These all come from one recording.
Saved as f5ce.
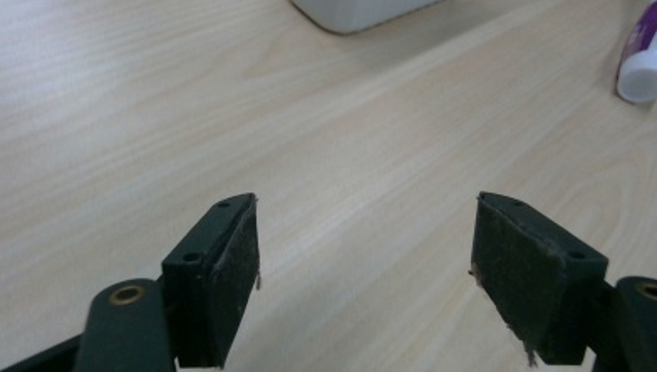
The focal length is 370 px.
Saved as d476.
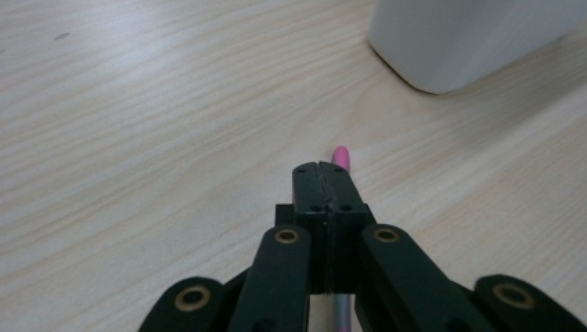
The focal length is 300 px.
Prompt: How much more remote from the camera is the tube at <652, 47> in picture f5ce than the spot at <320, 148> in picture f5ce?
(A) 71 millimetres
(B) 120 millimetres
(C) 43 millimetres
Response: A

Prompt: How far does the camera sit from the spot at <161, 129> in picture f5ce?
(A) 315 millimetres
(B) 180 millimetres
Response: B

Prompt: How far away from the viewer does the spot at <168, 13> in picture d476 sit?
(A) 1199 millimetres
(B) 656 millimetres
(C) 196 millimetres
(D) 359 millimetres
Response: C

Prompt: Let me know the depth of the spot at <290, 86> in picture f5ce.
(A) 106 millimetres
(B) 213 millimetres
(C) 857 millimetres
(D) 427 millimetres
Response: B

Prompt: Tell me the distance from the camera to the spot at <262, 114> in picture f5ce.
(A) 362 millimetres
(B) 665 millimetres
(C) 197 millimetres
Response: C

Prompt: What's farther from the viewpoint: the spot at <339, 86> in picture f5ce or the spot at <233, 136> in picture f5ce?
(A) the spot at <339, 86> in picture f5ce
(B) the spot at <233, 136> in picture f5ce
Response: A

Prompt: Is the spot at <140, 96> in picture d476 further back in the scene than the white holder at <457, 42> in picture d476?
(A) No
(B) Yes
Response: B

